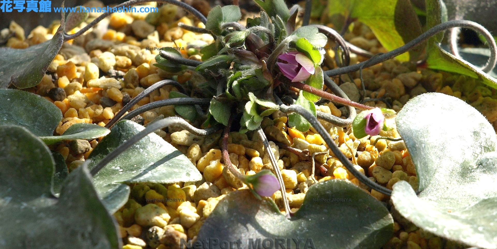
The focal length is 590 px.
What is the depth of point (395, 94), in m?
0.24
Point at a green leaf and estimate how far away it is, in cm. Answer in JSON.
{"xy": [136, 164], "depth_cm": 18.5}
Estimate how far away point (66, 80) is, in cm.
23.7
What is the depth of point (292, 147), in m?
0.21
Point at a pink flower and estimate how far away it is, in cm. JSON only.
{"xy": [295, 66], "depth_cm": 19.8}
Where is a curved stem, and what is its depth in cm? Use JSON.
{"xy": [146, 132], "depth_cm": 16.8}
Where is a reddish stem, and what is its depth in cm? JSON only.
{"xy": [329, 95], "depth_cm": 19.5}
